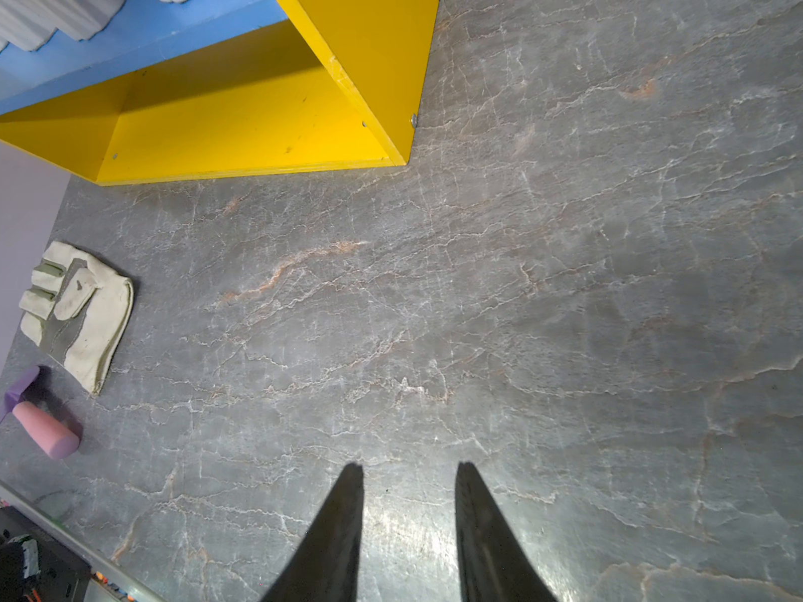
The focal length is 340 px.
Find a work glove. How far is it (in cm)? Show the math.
Location: (77, 302)
Opposite edges: (54, 359), (96, 258)
Size in the image = √((96 - 54)² + (359 - 258)²) = 109 px
Actual size ≈ 13.0 cm
Depth = focal length · actual size / size in the image = 340 · 13.0 / 109 = 40.6 cm
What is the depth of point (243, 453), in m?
0.285
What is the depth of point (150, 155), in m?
0.436
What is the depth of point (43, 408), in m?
0.417
